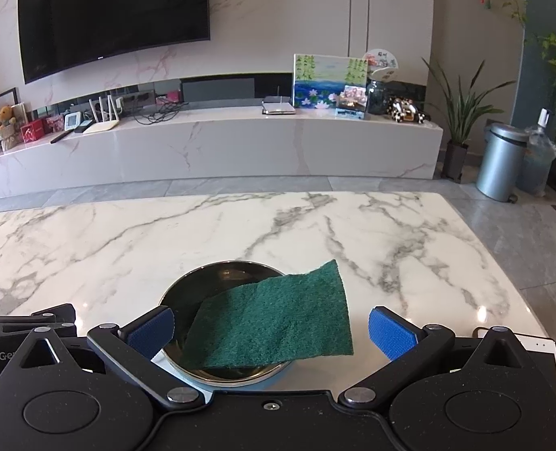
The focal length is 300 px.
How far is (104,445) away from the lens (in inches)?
1.37

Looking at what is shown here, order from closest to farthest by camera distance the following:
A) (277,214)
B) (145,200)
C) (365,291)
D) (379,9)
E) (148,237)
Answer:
(365,291), (148,237), (277,214), (145,200), (379,9)

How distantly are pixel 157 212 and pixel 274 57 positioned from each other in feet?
4.20

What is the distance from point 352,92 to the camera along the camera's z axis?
4.806ft

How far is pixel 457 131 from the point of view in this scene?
1483mm

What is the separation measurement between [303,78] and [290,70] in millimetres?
84

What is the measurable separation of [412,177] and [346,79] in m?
0.66

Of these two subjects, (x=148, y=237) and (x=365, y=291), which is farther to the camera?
(x=148, y=237)

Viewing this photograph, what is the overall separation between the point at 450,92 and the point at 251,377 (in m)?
1.80

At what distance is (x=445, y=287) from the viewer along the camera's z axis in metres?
0.36

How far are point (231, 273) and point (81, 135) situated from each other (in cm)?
158.6

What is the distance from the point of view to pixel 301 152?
1.50m

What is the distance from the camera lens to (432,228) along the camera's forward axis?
1.568ft

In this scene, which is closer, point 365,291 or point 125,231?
point 365,291

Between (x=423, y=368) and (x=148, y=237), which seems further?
(x=148, y=237)

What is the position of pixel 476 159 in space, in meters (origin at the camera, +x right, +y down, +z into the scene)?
(1.289, -0.440, 1.627)

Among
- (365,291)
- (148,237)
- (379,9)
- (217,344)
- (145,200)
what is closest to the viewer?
(217,344)

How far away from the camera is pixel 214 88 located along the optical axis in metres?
1.58

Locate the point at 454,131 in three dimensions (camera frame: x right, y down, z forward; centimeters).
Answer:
(103.9, -56.1, 150.2)

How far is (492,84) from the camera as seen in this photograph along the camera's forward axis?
4.770 ft

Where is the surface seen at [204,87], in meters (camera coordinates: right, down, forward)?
(-0.417, -0.794, 1.572)

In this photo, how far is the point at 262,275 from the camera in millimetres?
296

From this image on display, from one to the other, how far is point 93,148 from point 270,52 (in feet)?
3.56
